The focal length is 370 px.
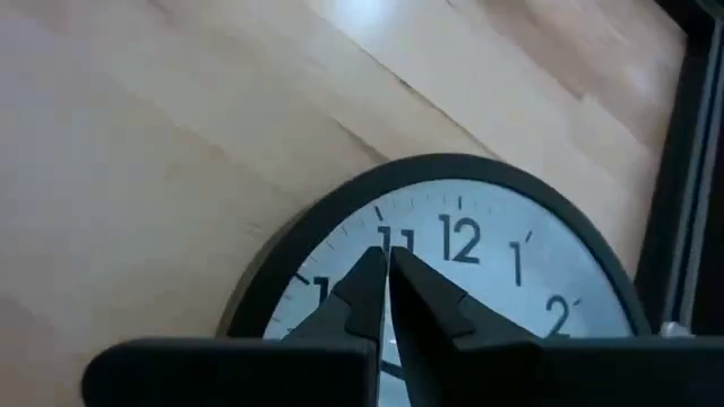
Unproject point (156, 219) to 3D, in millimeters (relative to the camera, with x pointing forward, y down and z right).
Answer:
(162, 7, -90)

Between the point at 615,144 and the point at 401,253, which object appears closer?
the point at 401,253

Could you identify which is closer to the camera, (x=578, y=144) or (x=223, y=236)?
(x=223, y=236)

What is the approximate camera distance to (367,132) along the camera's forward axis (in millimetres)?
202

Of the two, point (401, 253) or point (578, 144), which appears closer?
point (401, 253)

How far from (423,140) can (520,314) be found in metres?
0.11

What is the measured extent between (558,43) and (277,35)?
20.5 centimetres

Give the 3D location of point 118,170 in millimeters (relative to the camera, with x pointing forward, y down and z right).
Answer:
(162, -15, -108)

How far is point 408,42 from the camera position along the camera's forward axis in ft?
0.73

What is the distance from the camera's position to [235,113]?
0.600 ft

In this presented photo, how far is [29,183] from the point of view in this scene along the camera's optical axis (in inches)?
5.94

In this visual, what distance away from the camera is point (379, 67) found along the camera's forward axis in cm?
21.3

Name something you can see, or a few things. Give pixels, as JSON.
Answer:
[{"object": "wall clock", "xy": [475, 260]}]

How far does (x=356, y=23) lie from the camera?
216 mm

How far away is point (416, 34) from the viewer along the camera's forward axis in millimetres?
227

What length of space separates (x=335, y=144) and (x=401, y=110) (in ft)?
0.15

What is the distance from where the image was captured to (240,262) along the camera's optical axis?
0.17 m

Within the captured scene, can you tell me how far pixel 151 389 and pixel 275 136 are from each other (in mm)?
161
